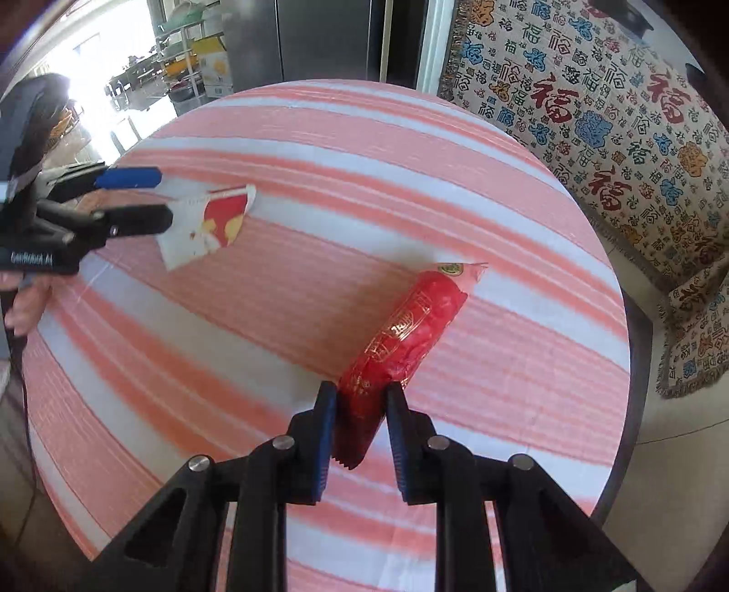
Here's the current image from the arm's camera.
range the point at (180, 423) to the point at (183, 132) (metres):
0.347
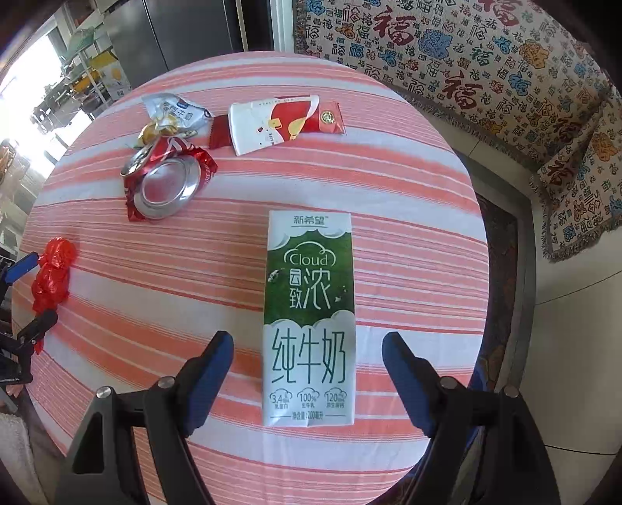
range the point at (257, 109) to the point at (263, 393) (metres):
0.197
